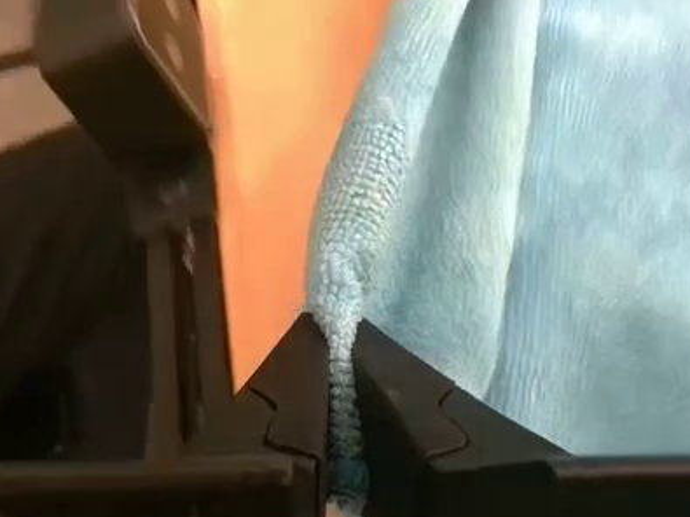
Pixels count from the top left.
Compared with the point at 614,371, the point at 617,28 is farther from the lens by 3 cm.
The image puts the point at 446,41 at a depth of 13 cm.
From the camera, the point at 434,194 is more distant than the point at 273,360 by 5 cm.
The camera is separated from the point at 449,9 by 13 cm.
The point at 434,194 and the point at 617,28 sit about 8 cm from each other.
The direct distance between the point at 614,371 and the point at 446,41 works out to 8 cm.
